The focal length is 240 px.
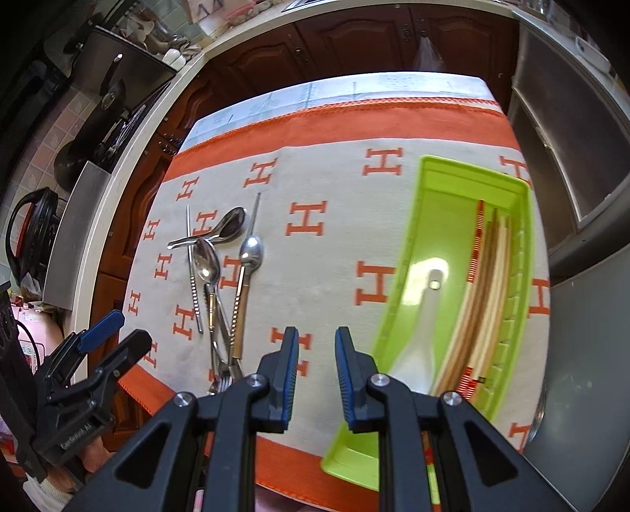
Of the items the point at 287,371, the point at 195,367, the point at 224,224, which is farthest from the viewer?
the point at 224,224

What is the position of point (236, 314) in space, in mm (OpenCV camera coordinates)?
(-92, 50, 265)

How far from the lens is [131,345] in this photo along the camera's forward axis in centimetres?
12.8

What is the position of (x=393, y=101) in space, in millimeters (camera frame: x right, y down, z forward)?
(117, -258, 284)

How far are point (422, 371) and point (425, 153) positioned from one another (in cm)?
24.0

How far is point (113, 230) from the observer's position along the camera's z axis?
16.36 inches

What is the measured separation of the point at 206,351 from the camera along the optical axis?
0.275m

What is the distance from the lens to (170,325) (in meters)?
0.310

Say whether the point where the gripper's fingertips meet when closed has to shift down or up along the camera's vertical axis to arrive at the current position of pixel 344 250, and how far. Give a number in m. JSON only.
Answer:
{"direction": "up", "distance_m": 0.058}

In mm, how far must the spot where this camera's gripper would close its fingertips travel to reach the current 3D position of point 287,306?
128

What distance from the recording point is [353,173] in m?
0.269

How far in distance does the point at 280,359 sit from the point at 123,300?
584 millimetres

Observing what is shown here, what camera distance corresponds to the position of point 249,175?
0.331 meters

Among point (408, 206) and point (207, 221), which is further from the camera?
point (207, 221)

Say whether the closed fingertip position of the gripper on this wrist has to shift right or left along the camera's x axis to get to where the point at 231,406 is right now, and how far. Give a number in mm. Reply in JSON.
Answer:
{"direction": "left", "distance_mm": 28}

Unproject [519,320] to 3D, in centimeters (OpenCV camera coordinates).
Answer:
(16.0, 3.8, 13.6)

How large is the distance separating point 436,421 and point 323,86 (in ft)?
1.595

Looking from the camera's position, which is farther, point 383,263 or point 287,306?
point 287,306

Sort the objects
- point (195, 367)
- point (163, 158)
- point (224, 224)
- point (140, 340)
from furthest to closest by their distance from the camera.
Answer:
point (163, 158) → point (224, 224) → point (195, 367) → point (140, 340)

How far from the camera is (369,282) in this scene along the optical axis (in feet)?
0.753

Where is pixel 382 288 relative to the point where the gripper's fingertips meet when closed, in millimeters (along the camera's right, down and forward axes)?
(62, -20, 94)

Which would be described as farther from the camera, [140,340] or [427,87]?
[427,87]

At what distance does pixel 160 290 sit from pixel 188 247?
3.61 inches

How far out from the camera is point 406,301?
211mm

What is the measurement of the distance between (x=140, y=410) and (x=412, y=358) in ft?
2.260

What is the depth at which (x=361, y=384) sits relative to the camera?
0.256 feet

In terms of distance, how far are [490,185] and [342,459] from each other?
0.293 metres
